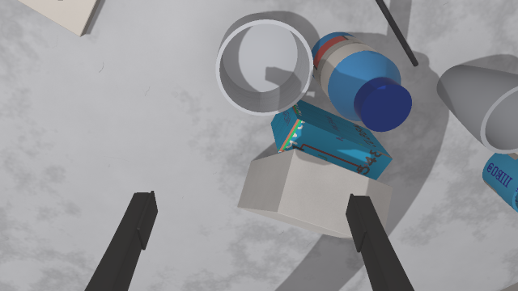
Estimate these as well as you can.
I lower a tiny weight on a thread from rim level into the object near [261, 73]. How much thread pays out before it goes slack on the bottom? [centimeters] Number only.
4.0
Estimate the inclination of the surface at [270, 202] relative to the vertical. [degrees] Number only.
0
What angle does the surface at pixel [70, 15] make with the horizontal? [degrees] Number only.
0
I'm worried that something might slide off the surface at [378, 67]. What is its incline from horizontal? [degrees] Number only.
64
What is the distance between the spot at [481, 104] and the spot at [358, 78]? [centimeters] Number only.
10.4
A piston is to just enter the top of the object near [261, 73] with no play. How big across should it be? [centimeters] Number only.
6.5
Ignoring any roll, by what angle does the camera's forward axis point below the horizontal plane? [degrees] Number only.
60
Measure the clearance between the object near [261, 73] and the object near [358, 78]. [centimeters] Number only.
0.6
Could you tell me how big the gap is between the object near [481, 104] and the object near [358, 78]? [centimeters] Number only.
6.5
